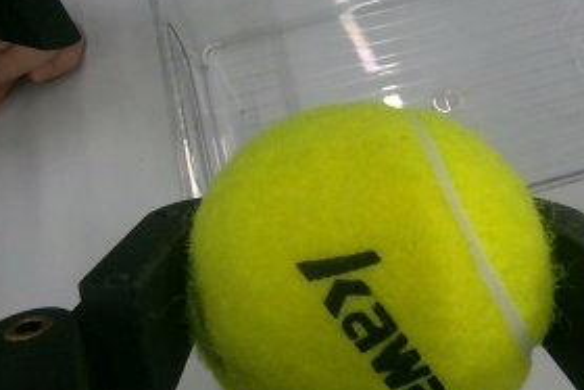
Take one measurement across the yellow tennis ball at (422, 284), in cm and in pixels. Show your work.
True size: about 6.1 cm
Edges: (190, 284), (551, 284)
Size in the image = 551 - 190 = 361 px
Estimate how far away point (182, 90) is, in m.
0.262
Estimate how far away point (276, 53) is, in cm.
26.7
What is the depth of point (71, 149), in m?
0.258
